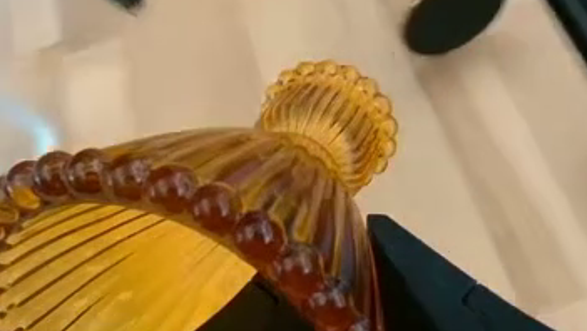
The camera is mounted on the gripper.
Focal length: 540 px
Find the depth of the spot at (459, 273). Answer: 80 mm.
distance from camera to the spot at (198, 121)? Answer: 363 mm.
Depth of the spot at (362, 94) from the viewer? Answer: 137 mm.
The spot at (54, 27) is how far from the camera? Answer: 421 mm.
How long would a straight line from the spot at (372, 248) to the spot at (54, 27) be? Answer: 406 mm.
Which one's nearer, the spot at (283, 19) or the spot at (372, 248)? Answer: The spot at (372, 248).
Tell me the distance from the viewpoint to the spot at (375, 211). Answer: 319 mm.
